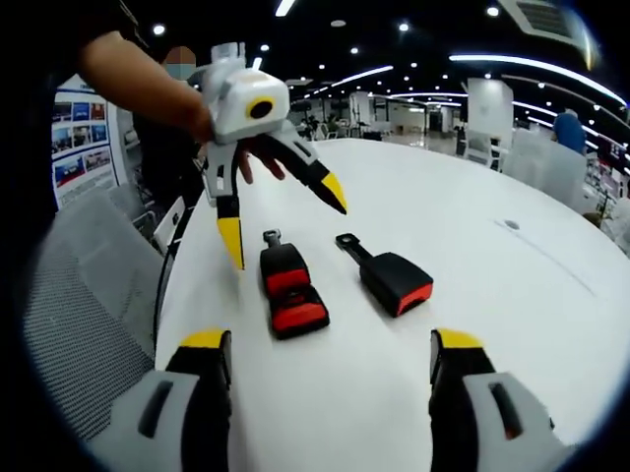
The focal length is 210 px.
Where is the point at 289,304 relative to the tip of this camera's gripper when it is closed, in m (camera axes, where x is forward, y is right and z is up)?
(0.042, -0.031, 0.009)

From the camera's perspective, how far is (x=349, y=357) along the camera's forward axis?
15.0 cm

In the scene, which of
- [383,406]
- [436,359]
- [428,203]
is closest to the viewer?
[436,359]

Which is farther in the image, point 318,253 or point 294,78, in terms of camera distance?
point 294,78

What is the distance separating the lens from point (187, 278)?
0.810 ft

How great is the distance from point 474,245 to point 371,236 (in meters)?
0.167

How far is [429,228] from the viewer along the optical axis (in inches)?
12.00

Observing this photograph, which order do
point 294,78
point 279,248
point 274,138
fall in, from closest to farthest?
1. point 274,138
2. point 279,248
3. point 294,78

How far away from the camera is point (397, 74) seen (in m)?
4.228

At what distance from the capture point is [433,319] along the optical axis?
6.65 inches

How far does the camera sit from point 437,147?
452.9cm

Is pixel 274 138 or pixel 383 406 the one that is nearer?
pixel 383 406

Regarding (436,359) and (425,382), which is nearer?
(436,359)

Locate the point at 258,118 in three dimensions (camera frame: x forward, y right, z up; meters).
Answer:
(0.161, -0.059, 0.114)

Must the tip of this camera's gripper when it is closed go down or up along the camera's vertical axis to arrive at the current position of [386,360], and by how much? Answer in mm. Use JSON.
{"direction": "down", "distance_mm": 34}

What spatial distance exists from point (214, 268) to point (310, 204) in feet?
0.772

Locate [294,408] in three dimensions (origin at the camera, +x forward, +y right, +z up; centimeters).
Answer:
(11.5, -2.0, -12.2)

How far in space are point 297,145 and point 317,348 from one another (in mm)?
199

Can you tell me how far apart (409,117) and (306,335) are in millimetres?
6641

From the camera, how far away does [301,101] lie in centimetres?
527.7

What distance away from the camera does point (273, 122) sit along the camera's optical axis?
180mm

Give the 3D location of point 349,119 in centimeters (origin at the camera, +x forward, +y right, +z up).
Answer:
(529.5, 79.9, 357.8)

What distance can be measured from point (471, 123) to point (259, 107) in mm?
5364

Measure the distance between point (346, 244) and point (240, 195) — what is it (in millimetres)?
381

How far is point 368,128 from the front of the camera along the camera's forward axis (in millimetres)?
5244

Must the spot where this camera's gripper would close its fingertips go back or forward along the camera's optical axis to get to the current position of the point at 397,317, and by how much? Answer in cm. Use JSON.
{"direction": "forward", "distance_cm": 5.3}

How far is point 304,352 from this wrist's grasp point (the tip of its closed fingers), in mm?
49
